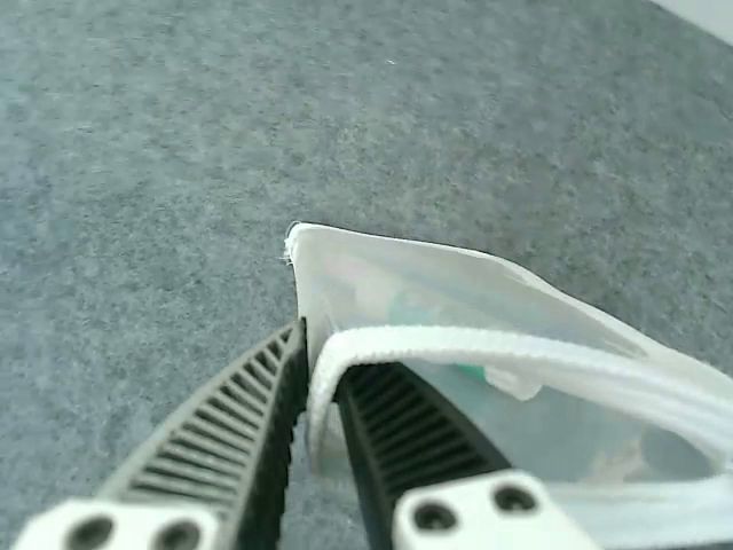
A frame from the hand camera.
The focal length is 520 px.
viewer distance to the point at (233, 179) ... 29.5 cm
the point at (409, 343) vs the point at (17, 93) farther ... the point at (17, 93)
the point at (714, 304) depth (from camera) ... 32.3 cm
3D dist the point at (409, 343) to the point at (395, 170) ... 21.0 cm
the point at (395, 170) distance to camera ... 31.1 cm
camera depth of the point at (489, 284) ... 29.6 cm
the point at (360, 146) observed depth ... 31.1 cm
